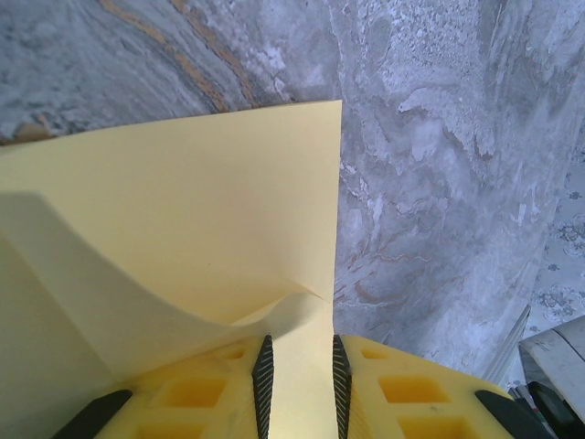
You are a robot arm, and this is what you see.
Question: Estimate how far from the lens the paper at column 202, row 210 is.
A) 6.8cm
B) 12.0cm
C) 37.3cm
D) 21.1cm
Answer: A

Question: Depth check: which is nearer the camera, the point at column 231, row 196 or the point at column 347, row 154?
A) the point at column 231, row 196
B) the point at column 347, row 154
Answer: A

Question: What's the straight distance from the paper at column 202, row 210 over to the point at column 347, row 154?
A) 11.4cm
B) 7.5cm
C) 3.3cm
D) 5.0cm
Answer: D

Question: Tell me how far into the scene the point at column 508, row 21 sits, measured from the camera.
A) 4.0cm
B) 16.7cm
C) 8.2cm
D) 34.2cm
Answer: B

Question: What's the depth of the point at column 159, row 269 in this frame?
A) 6.4cm
B) 3.1cm
C) 13.6cm
Answer: A

Question: Report the depth value at the point at column 437, row 127.
A) 43.7cm
B) 8.0cm
C) 24.8cm
D) 14.1cm
Answer: D

Question: Along the viewing direction, how far away is the point at column 299, row 305?
A) 21.2cm
B) 9.9cm
C) 45.6cm
D) 4.6cm
Answer: B

Question: How far do you reckon the point at column 437, row 127 is from the point at column 299, row 305?
A) 6.2cm
B) 9.1cm
Answer: B

